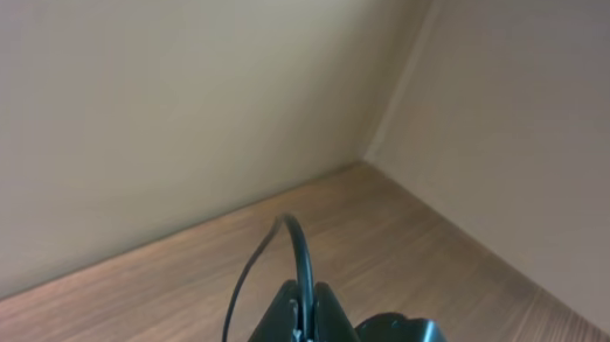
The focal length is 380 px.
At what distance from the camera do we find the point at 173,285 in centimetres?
58.2

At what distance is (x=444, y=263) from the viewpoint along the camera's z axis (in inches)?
31.10

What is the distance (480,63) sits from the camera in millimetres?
809

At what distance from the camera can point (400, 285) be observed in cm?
70.7

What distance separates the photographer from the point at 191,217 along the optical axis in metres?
0.690

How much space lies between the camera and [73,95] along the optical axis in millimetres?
427

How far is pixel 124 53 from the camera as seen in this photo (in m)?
0.440

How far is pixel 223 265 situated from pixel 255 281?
60 mm

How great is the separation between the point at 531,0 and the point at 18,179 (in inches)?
35.01

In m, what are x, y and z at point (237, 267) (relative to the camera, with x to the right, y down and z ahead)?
(-0.113, 0.163, 0.643)

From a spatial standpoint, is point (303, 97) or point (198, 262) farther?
point (303, 97)

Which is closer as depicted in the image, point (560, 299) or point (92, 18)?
point (92, 18)

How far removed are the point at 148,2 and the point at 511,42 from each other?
689 millimetres

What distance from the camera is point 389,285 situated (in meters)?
0.700

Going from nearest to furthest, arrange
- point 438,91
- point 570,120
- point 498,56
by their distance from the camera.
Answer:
point 570,120, point 498,56, point 438,91

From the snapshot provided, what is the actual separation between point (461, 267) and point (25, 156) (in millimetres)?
770

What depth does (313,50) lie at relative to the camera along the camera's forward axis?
0.667 m

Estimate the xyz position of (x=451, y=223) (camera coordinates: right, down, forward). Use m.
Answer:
(0.357, 0.128, 0.918)

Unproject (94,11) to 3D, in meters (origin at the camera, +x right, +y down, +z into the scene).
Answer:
(-0.220, -0.167, 0.393)

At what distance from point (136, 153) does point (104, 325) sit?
0.233 m

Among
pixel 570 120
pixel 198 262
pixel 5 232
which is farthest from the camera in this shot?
pixel 570 120

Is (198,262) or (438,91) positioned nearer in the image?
(198,262)

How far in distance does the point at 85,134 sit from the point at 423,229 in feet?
2.284
